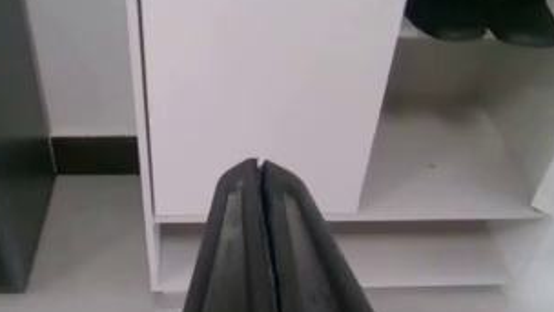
[INFO] depth at the point at (463, 305) (centimeters): 83
[INFO] 3D dist the point at (463, 305) to the point at (451, 6) (centimeters): 40
[INFO] the point at (460, 207) distance from viewpoint (centimeters): 78
[INFO] depth to the point at (318, 83) (centimeters): 61
[INFO] the point at (137, 33)/the point at (451, 6) farther from lens: point at (451, 6)
[INFO] distance from camera to the point at (254, 83) (centimeters): 60
[INFO] depth reading for the point at (174, 227) (centimeters): 84
